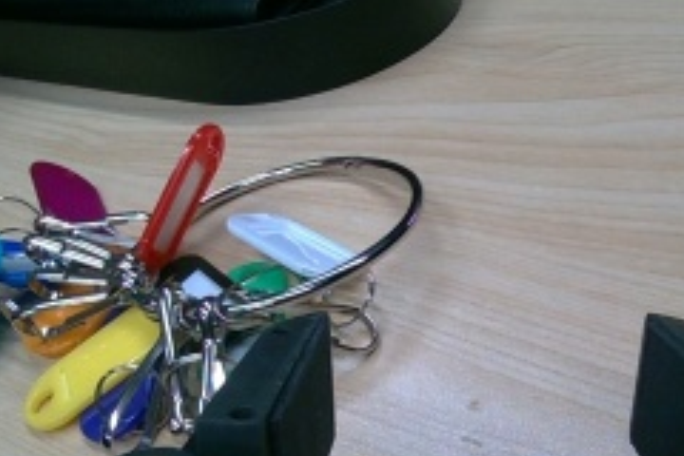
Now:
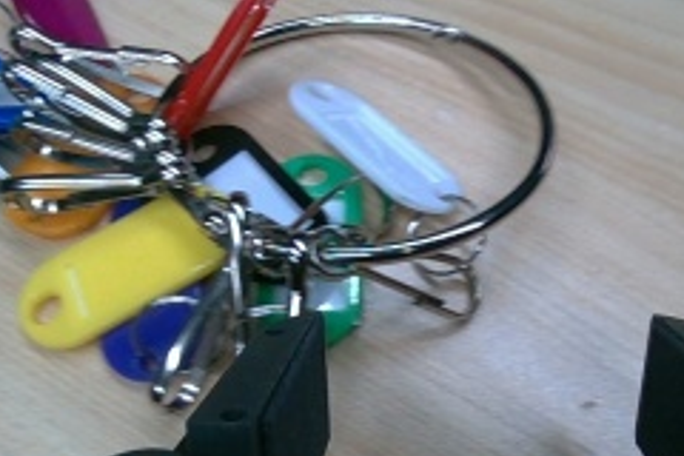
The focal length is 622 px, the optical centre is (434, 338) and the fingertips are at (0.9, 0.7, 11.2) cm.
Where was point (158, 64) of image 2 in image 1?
[133, 222]
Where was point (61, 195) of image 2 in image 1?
[59, 319]
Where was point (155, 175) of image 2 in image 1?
[118, 285]
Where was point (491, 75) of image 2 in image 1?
[392, 183]
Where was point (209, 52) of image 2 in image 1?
[163, 195]
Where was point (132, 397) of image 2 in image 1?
out of view
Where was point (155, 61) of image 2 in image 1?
[131, 220]
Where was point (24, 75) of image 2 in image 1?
[38, 243]
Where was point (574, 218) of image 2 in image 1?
[461, 266]
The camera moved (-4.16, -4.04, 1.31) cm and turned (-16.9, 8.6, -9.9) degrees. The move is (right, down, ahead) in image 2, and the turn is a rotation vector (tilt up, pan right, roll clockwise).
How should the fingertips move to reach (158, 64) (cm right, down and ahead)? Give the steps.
Same point in image 1: (133, 222)
Lens distortion: small
Corrected for the turn = (133, 222) rotated by (16.9, -8.6, 9.9) degrees = (7, -82)
Disparity in x = 7 − 158 = -151 px
Pixels from centre = 7 − 434 = -427 px
Depth = (focal length × move right − pixels from centre × move ahead) / disparity = (622 × (-4.16) − (-427) × 1.31) / (-151) = (-2587.52 − (-559.37)) / (-151) = -2028.15 / (-151) = 13.4 cm
Right of the camera = (x − centre x) × depth / focal length = (158 − 434) × 13.4 / 622 = -5.9 cm
Down from the camera = (y − centre y) × depth / focal length = (64 − 338) × 13.4 / 622 = -5.9 cm
Offset = (right, down, depth) − fingertips = (-5.9, -5.9, 13.4) − (0.9, 0.7, 11.2) = (-6.8, -6.6, 2.2) cm
Is that point where the fingertips would close? no
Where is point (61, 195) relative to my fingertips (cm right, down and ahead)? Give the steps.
Same point in image 1: (59, 319)
Lens distortion: small
Corrected for the turn = (59, 319) rotated by (16.9, -8.6, 9.9) degrees = (-90, 26)
Disparity in y = 26 − 195 = -169 px
Pixels from centre = 26 − 338 = -312 px
Depth = (focal length × move down − pixels from centre × move ahead) / disparity = (622 × (-4.04) − (-312) × 1.31) / (-169) = (-2512.88 − (-408.72)) / (-169) = -2104.16 / (-169) = 12.5 cm
Right of the camera = (x − centre x) × depth / focal length = (61 − 434) × 12.5 / 622 = -7.5 cm
Down from the camera = (y − centre y) × depth / focal length = (195 − 338) × 12.5 / 622 = -2.9 cm
Offset = (right, down, depth) − fingertips = (-7.5, -2.9, 12.5) − (0.9, 0.7, 11.2) = (-8.4, -3.6, 1.3) cm
Is that point where the fingertips would close? no
